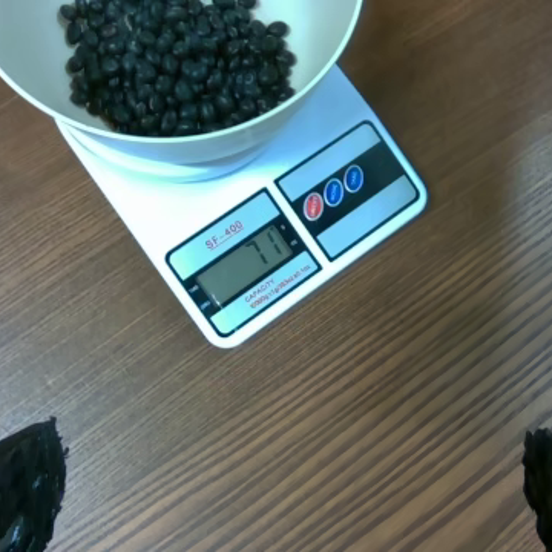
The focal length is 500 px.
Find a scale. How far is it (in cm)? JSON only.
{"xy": [249, 235], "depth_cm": 27.2}
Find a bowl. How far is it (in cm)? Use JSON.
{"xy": [14, 25], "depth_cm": 21.8}
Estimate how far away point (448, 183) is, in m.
0.310
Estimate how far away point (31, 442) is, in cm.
8.5
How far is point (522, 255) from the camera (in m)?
0.307
